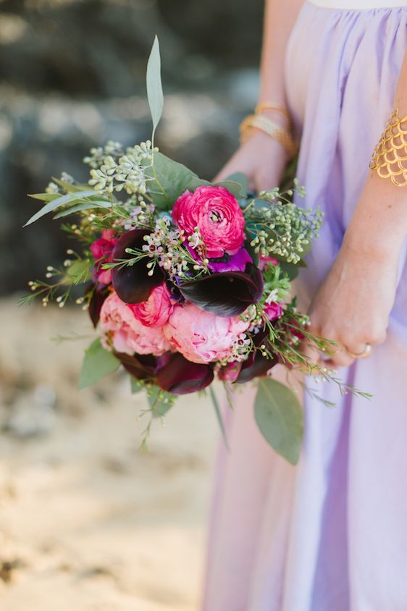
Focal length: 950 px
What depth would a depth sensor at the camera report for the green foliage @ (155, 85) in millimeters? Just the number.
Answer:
853
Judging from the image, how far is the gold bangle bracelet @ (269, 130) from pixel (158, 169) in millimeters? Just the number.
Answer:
222
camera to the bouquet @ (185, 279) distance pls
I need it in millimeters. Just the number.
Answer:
864
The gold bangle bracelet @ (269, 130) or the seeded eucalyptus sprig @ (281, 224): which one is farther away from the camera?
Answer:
gold bangle bracelet
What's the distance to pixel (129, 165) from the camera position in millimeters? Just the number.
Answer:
861
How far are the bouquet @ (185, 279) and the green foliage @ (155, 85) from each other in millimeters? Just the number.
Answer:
178
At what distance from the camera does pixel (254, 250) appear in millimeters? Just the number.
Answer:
898
